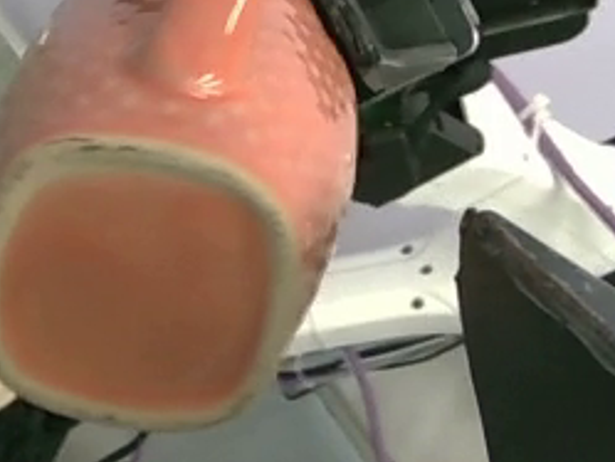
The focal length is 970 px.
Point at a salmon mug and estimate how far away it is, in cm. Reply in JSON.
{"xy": [171, 176], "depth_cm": 12.2}
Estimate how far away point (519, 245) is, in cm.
12.3
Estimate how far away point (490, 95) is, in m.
0.45
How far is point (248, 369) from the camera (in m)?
0.13
